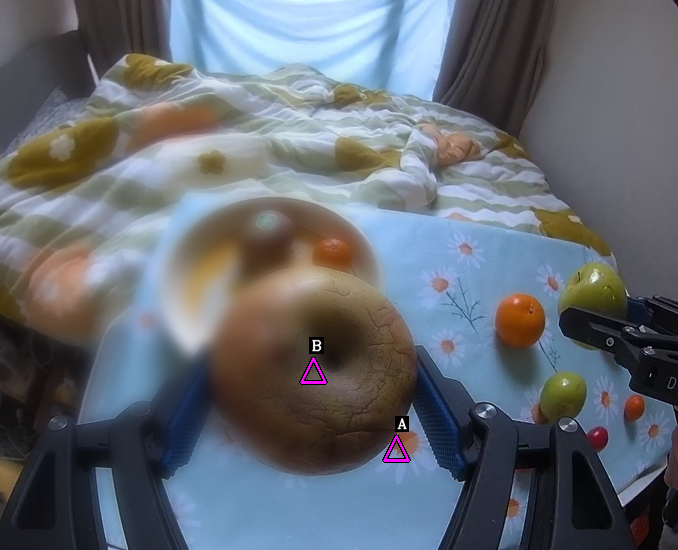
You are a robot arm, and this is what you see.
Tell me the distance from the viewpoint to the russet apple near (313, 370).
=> 8 centimeters
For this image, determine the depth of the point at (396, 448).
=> 22 centimeters
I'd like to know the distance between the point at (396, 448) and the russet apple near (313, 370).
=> 19 centimeters
